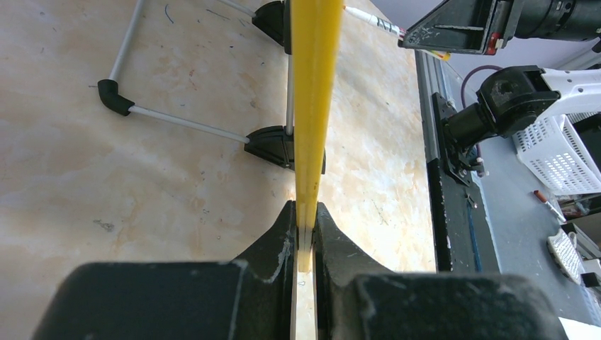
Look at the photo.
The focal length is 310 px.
Point <482, 87> and point <78, 151>: distance? Answer in mm.

509

Give an estimate of the distance between point <176, 222> and point <200, 20>. Answer in mm.

192

i need the depth for point <370, 217>
Answer in mm.

310

distance camera point <225, 192>
Answer in mm.

219

